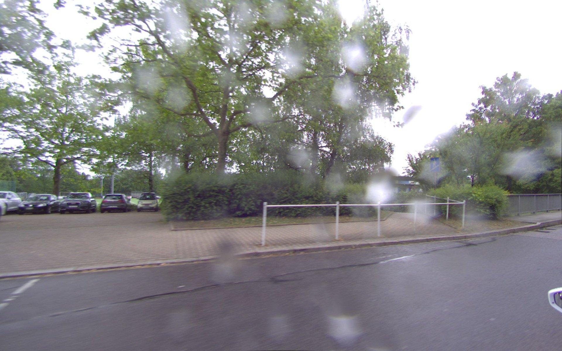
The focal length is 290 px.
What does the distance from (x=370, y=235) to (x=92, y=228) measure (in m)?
8.72

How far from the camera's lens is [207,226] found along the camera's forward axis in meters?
9.75

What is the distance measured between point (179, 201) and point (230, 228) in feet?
8.00

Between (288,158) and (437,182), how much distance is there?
9.38m

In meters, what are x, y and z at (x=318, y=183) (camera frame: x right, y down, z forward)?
(1.55, 0.24, 12.49)

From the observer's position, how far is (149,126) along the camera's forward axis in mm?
14125

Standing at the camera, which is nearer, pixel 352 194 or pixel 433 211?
pixel 352 194

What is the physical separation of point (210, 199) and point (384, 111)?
717 centimetres

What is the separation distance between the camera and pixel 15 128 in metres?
20.1

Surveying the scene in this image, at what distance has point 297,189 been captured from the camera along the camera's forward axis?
11981 millimetres

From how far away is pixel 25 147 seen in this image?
23.3 m

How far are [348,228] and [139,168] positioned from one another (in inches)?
948

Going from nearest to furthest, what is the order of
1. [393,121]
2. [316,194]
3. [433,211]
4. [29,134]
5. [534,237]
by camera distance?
[534,237] → [393,121] → [316,194] → [433,211] → [29,134]

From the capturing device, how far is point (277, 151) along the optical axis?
1933cm

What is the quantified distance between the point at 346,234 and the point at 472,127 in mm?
8577

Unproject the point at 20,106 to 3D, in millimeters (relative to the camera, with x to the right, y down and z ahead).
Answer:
(-20219, -5288, 22181)

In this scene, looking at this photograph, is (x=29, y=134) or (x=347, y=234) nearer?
(x=347, y=234)

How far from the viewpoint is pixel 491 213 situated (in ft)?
38.3

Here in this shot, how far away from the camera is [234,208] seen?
466 inches

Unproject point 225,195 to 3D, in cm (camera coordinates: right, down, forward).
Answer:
(-220, 65, 1106)

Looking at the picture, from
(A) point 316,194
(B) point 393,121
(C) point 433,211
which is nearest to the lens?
(B) point 393,121

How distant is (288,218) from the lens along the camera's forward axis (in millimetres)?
11182

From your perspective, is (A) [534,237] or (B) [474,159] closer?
(A) [534,237]
